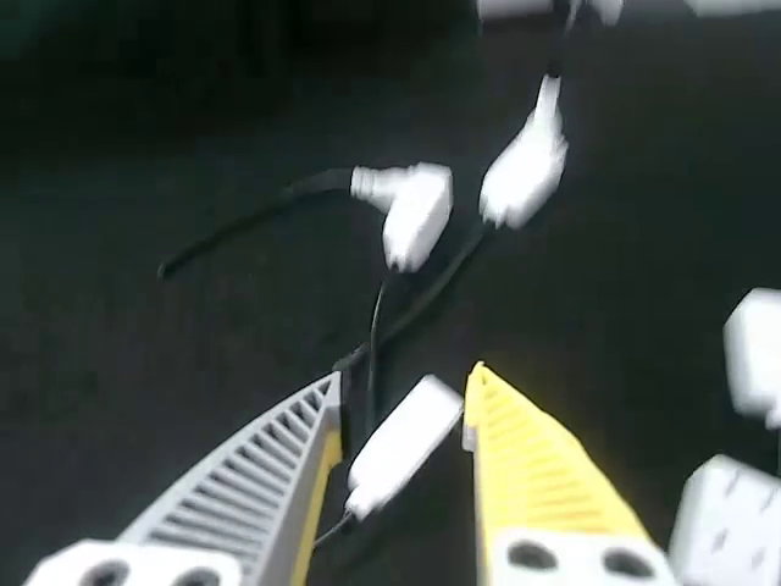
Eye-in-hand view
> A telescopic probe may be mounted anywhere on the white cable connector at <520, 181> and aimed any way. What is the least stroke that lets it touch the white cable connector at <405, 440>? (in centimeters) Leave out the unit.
10.8
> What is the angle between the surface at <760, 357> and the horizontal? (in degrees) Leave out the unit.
6
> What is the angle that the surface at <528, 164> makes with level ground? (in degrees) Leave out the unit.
10
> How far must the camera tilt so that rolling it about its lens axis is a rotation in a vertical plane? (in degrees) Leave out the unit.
56
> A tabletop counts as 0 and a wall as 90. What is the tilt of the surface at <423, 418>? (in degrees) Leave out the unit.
5
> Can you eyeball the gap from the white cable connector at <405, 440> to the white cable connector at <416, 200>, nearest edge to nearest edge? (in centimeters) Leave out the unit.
7.0
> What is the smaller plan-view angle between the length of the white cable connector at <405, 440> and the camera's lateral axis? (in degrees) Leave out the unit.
49
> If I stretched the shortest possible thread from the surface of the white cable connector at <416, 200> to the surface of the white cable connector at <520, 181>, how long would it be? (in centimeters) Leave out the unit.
1.6
